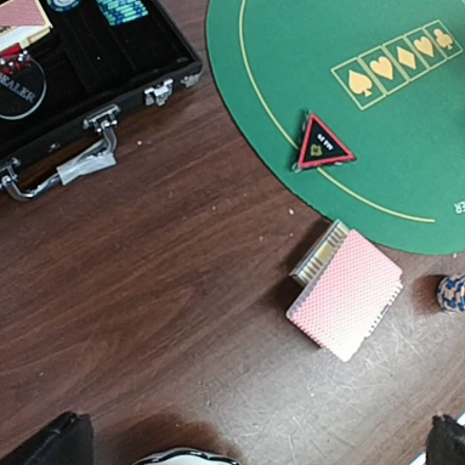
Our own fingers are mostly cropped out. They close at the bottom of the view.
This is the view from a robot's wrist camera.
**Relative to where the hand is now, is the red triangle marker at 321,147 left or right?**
right

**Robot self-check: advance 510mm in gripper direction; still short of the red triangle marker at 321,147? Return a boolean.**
false

